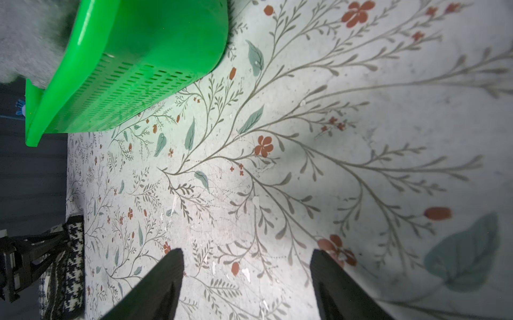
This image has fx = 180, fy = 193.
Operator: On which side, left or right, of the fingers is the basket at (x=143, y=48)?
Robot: Left
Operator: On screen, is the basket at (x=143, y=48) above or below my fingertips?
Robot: Above
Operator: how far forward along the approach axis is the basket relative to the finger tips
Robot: Roughly 7 centimeters
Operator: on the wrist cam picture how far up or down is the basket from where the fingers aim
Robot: Up: 9 centimeters
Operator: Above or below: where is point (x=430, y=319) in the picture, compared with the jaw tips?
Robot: Below
